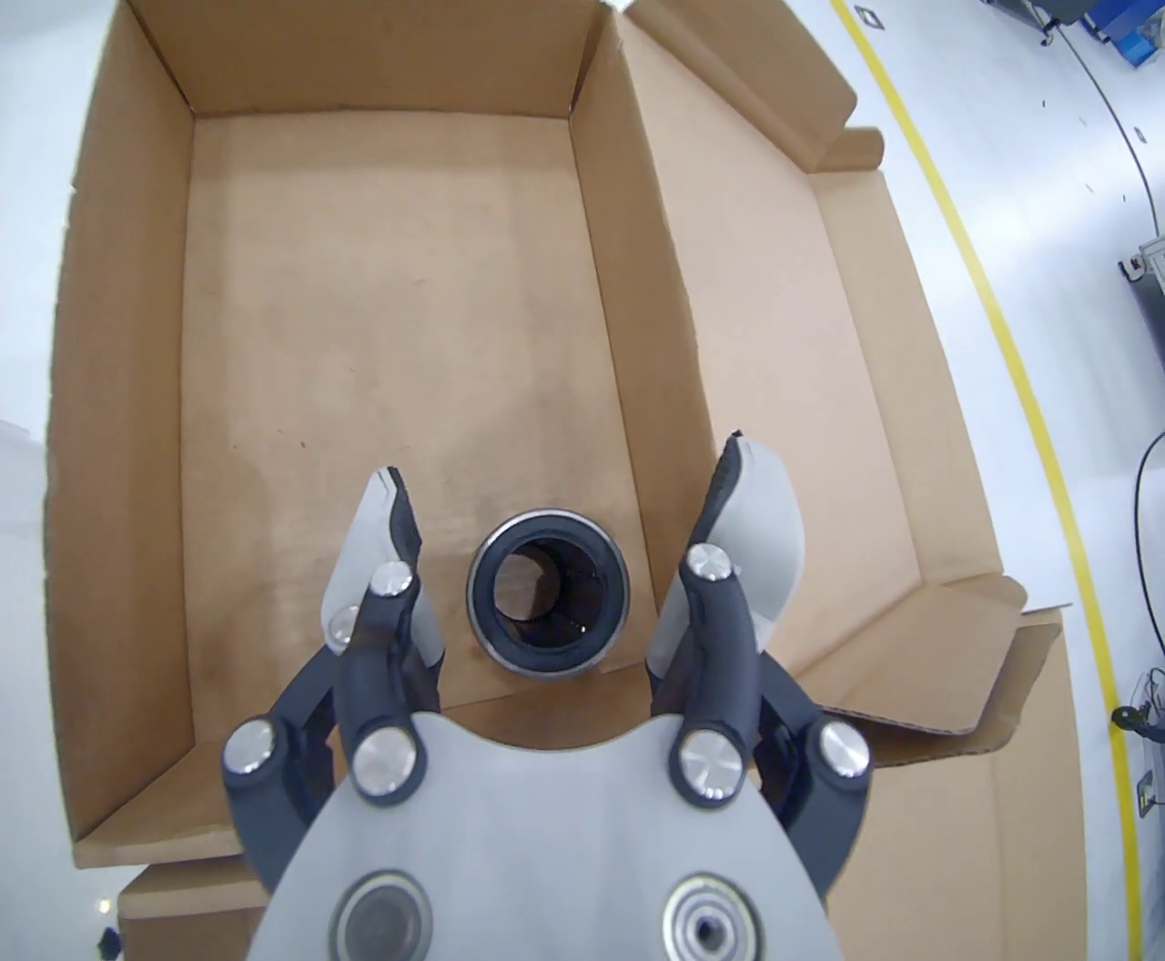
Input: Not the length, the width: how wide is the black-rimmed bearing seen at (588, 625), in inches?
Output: 2.0 in
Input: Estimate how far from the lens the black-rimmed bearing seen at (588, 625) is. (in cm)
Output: 14.2 cm
